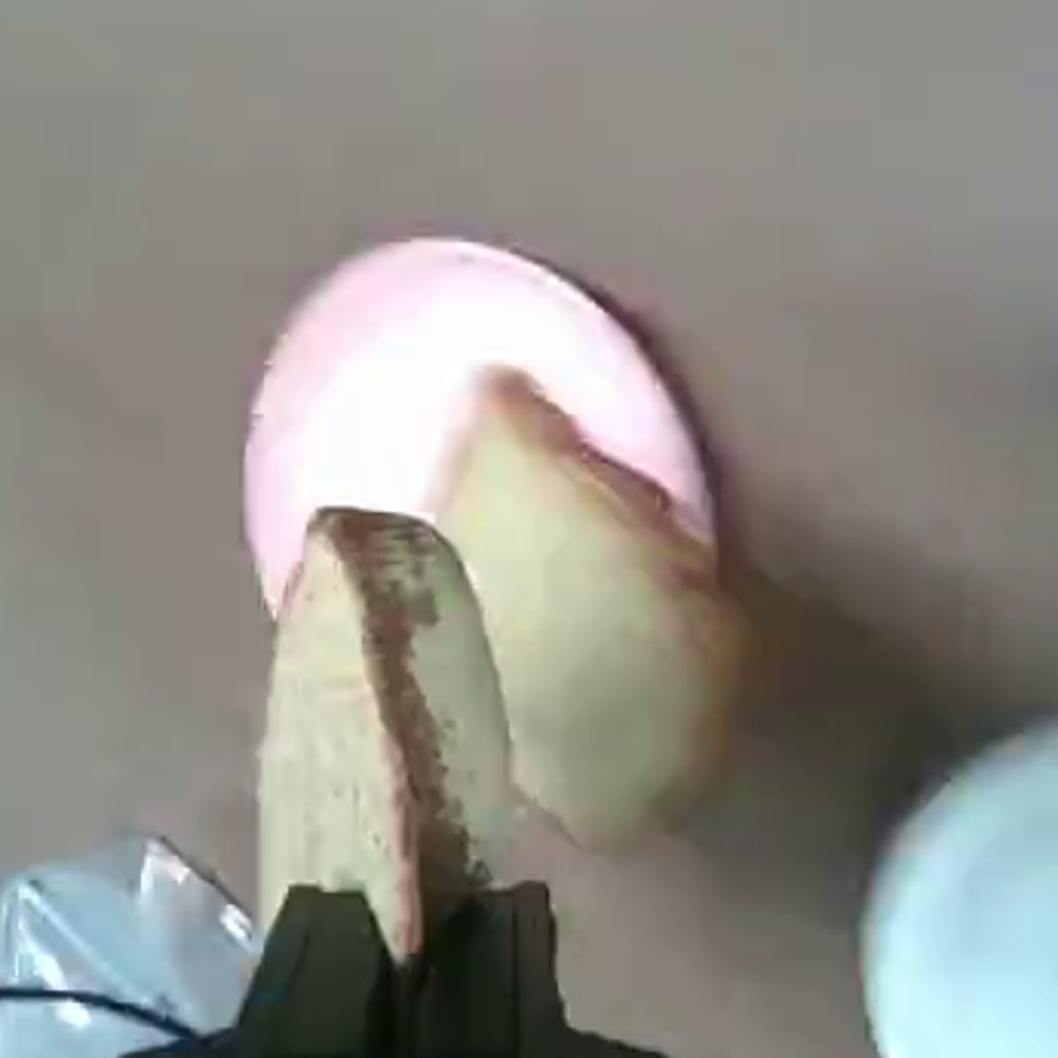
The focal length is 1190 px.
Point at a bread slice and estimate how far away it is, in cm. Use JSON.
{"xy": [617, 630], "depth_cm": 35.8}
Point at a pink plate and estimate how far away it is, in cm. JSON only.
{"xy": [378, 360], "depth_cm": 44.0}
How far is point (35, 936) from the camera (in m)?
0.552
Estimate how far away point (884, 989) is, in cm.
35.3
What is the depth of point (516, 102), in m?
0.397
